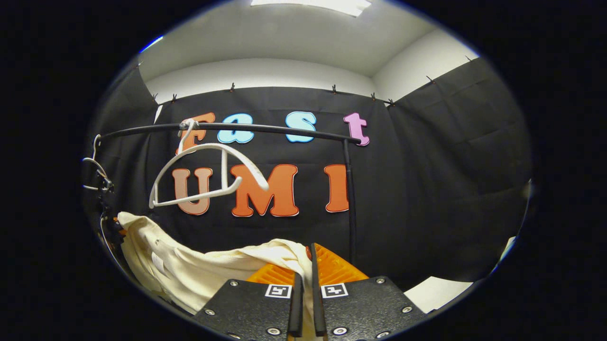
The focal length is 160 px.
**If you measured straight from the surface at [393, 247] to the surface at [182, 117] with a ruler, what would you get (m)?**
My estimate is 1.941 m.

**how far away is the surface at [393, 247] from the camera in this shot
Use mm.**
Estimated at 853 mm.

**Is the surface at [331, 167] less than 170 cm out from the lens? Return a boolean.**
True

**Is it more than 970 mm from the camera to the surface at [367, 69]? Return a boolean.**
True

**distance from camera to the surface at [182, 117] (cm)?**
That's 79.9 cm.

